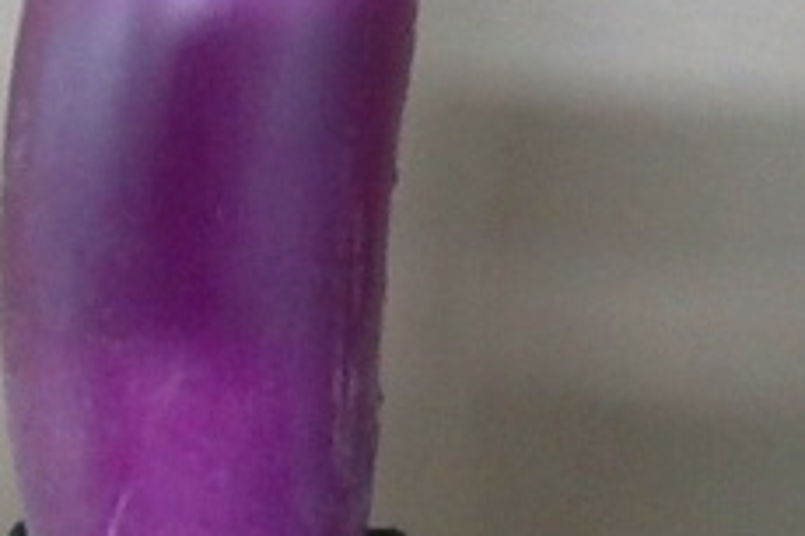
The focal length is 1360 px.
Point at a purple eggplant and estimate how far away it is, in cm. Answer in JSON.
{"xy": [215, 54], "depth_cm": 10.5}
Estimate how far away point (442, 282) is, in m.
0.277
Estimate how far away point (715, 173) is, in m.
0.267
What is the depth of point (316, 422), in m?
0.117
